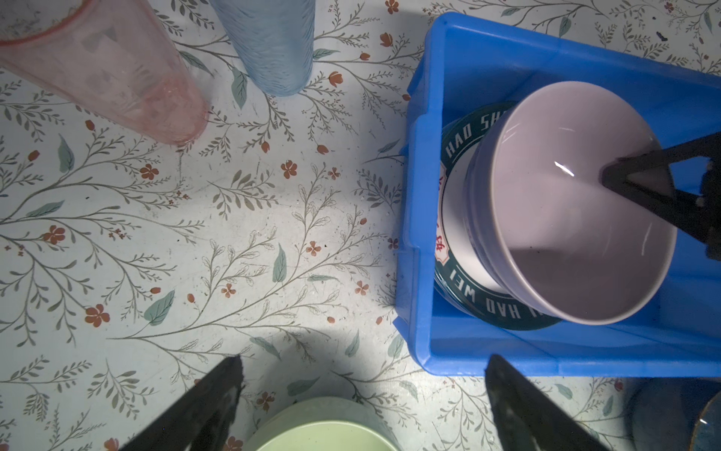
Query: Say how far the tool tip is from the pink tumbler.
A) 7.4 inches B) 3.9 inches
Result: A
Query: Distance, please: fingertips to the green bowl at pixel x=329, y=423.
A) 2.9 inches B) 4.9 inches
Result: B
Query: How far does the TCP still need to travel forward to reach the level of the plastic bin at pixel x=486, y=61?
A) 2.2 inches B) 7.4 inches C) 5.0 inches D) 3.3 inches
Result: B
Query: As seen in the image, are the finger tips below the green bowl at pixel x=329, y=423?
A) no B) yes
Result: A
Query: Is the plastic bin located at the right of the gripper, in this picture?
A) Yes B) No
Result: A
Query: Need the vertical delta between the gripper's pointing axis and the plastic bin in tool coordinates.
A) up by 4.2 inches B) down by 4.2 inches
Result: A
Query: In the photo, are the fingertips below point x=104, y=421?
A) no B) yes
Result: A
